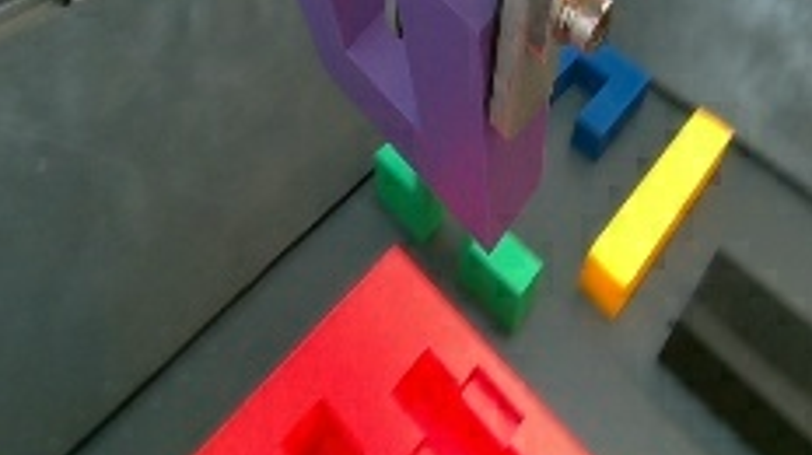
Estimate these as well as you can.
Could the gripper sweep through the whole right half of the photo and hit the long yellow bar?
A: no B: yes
B
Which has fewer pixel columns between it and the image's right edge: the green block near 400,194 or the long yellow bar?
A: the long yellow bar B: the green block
A
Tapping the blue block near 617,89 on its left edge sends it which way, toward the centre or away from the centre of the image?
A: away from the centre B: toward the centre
A
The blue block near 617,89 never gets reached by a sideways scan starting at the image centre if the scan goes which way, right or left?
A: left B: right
A
